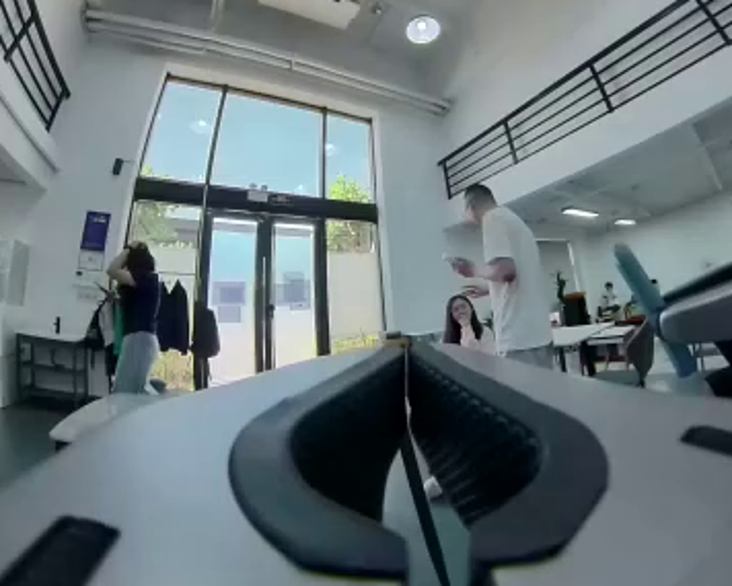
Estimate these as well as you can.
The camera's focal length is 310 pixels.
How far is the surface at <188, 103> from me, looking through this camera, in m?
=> It's about 3.612 m away.
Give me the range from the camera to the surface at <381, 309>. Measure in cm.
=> It's 472.8 cm away.
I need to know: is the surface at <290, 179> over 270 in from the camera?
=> no
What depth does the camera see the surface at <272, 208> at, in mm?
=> 4094 mm, roughly.
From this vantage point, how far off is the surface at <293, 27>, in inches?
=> About 148.4 in from the camera.
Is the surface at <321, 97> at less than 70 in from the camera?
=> no
